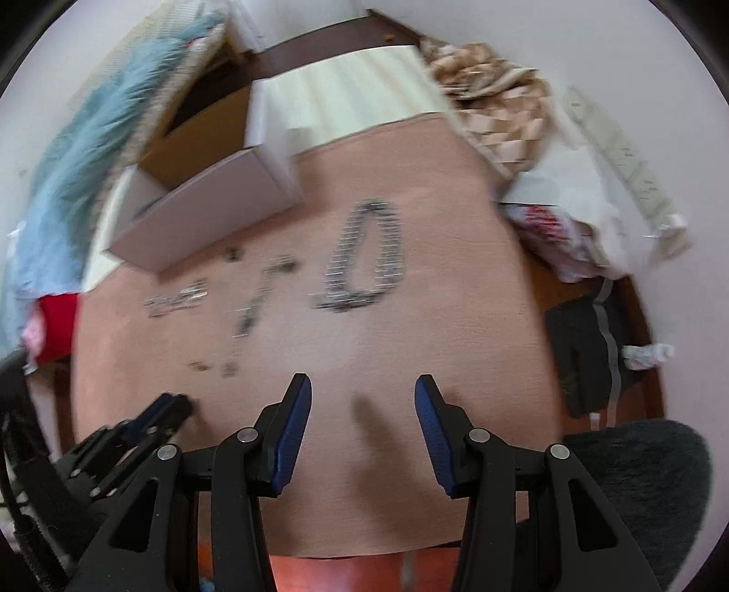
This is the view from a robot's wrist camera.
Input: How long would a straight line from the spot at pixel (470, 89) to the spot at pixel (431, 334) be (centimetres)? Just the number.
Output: 69.4
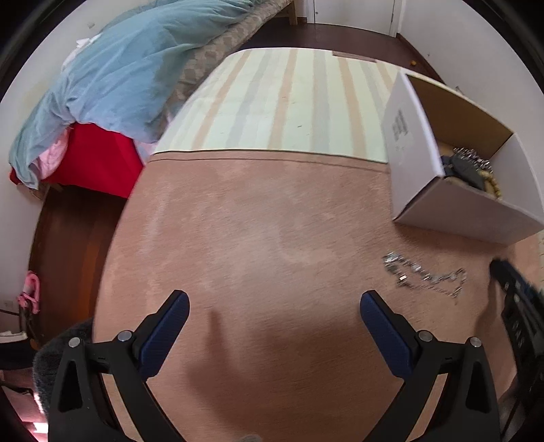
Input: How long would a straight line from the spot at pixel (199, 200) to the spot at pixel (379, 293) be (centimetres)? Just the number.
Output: 16.4
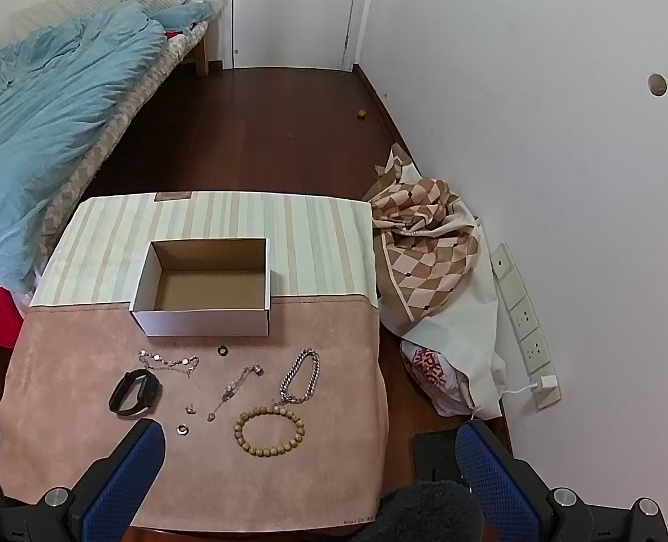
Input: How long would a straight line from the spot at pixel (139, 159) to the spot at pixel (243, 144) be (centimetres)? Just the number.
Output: 49.9
